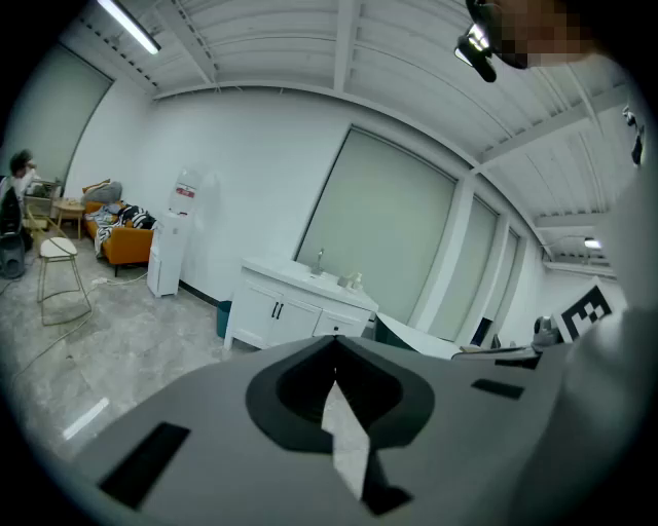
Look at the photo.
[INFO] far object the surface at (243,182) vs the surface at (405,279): The surface at (405,279)
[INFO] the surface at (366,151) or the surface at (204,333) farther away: The surface at (366,151)
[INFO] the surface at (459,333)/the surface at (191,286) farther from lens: The surface at (459,333)
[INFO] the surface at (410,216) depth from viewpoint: 164 cm
